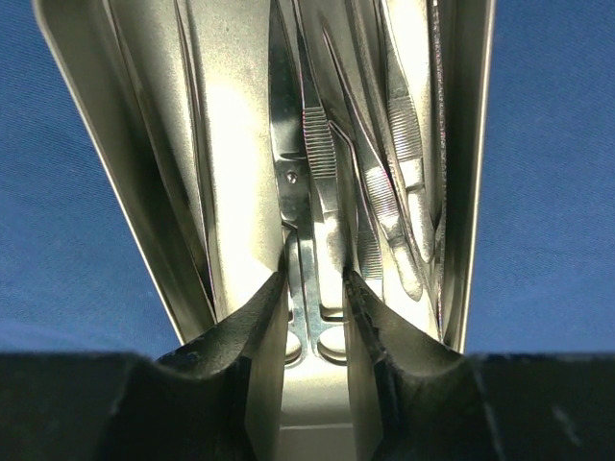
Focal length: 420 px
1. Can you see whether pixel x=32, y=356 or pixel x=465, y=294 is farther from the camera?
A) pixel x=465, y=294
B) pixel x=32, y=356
A) pixel x=465, y=294
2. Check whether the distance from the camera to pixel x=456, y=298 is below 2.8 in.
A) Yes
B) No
B) No
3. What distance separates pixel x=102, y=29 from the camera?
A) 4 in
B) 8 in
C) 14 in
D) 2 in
A) 4 in
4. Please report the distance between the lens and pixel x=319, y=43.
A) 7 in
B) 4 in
B) 4 in
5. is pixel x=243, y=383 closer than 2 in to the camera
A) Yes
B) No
B) No
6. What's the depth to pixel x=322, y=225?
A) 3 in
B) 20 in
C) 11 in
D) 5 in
D) 5 in
